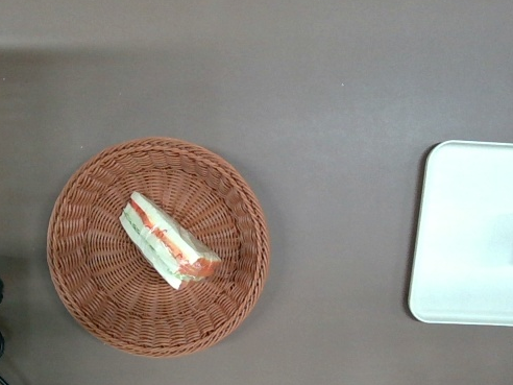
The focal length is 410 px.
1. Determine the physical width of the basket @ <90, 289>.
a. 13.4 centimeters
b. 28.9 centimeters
b
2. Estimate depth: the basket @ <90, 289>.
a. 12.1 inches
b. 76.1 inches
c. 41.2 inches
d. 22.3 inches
d
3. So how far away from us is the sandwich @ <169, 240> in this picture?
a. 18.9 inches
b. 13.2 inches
a
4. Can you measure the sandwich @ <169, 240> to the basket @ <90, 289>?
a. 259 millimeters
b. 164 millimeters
b
